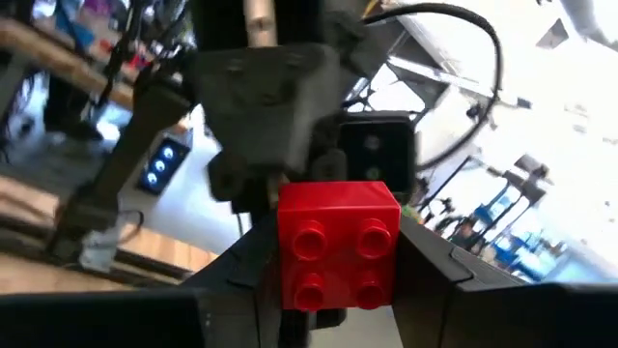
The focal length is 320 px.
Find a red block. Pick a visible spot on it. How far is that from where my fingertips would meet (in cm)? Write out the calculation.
Where the fingertips would meet: at (336, 227), depth: about 10.9 cm
Red block: at (340, 216), depth: about 8.5 cm
Forward = object depth - fingertip depth = 8.5 - 10.9 = -2.4 cm
Right of the fingertips: about -0.1 cm
Down from the fingertips: about -0.7 cm
Distance = sqrt(forward^2 + right^2 + down^2) = sqrt((-2.4)^2 + (-0.1)^2 + (-0.7)^2) = 2.5 cm
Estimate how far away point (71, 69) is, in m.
1.289
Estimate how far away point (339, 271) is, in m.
0.088
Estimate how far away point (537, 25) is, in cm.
333.6
